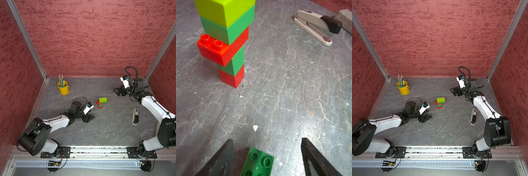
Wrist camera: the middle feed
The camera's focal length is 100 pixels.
- Am I supposed to move up or down in my camera frame to point at the loose dark-green brick at (259,161)?
- down
- Am I supposed to move up or down in my camera frame to point at the white-and-black stapler at (318,26)?
- up
- In gripper-forward terms, how far away is the white-and-black stapler at (318,26) from the tips (cm)?
- 30 centimetres
- What's the left-right separation from the fingertips to the loose dark-green brick at (259,161) (cm)?
- left 1 centimetre
